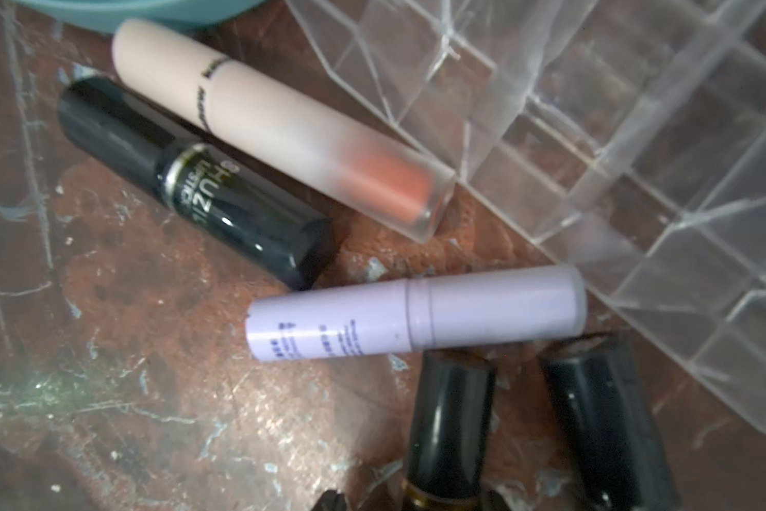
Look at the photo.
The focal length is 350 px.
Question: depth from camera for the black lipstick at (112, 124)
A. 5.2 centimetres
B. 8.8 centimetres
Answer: B.

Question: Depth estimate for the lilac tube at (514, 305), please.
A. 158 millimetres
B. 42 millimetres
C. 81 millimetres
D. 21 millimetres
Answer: C.

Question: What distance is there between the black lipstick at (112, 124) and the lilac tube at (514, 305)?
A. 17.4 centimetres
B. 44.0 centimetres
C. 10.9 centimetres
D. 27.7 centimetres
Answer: C.

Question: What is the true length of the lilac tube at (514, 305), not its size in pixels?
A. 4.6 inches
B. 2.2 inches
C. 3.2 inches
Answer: C.

